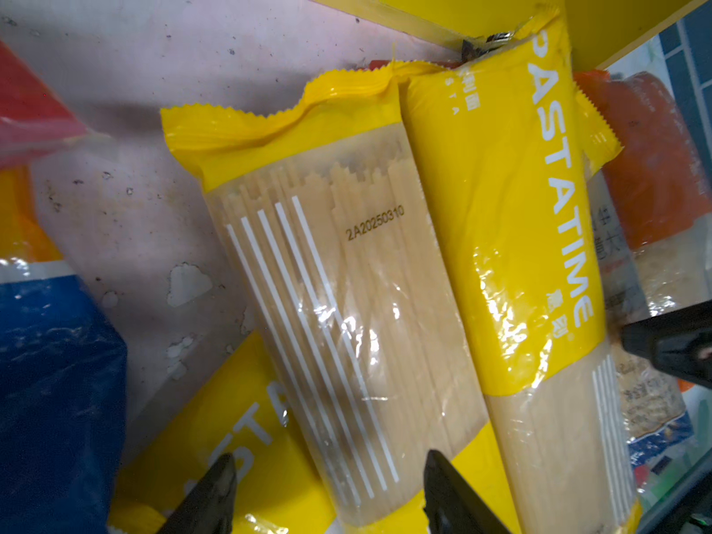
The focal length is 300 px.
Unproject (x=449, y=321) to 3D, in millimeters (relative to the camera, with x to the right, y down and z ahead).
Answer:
(38, 22, 127)

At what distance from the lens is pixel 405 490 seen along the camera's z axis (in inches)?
4.53

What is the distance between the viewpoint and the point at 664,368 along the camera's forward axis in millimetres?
157

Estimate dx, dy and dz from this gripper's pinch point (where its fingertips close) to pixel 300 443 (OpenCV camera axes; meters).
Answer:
(-0.013, 0.009, 0.026)

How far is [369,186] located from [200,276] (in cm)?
9.1

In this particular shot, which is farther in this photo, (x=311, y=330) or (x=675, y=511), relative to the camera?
(x=675, y=511)

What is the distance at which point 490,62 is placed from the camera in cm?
13.4

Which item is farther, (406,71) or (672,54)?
(672,54)

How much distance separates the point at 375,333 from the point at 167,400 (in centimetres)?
9.8

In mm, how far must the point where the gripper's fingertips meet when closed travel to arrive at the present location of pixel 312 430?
19

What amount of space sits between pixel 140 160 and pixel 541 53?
0.593 feet

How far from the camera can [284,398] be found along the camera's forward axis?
115 mm

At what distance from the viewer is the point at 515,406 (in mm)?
138

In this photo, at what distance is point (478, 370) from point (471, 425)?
0.023 metres

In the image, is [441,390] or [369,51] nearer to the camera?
[441,390]

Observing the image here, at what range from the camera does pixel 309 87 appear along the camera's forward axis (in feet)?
0.334

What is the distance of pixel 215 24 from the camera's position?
16.7 centimetres

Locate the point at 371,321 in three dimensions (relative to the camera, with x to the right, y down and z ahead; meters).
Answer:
(0.005, 0.019, 0.109)

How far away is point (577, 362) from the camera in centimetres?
15.0

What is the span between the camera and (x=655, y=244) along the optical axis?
10.74 inches

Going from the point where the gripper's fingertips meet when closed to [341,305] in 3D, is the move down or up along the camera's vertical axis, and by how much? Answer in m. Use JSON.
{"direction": "up", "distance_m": 0.045}

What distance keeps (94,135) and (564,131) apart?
0.681 feet

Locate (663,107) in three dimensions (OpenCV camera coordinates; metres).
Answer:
(0.265, -0.128, 0.301)

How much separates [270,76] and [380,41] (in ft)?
0.297

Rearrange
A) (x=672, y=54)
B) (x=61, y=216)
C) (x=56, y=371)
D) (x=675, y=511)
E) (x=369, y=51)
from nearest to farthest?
(x=56, y=371) → (x=61, y=216) → (x=369, y=51) → (x=675, y=511) → (x=672, y=54)

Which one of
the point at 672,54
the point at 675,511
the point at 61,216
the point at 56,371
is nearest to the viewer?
the point at 56,371

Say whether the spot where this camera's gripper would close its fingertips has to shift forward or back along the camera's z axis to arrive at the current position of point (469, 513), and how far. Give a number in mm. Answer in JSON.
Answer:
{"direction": "back", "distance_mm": 24}
